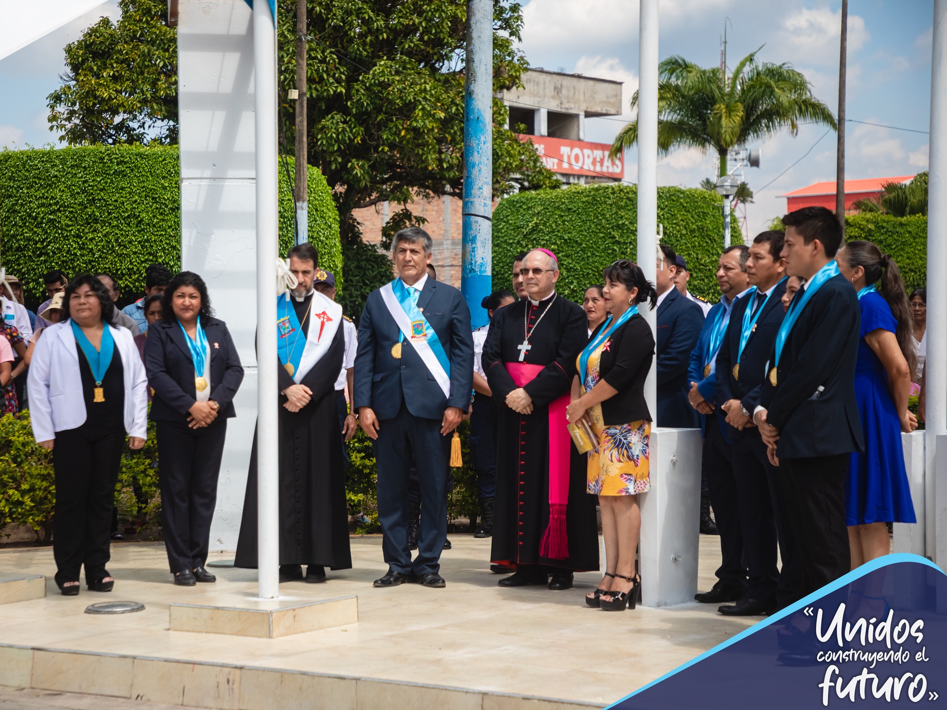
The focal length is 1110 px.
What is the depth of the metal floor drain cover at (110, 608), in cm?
601.2
